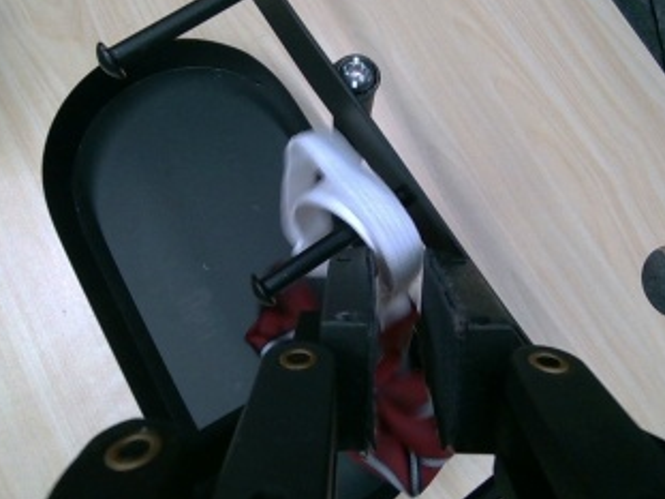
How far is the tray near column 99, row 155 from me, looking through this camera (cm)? 30.0
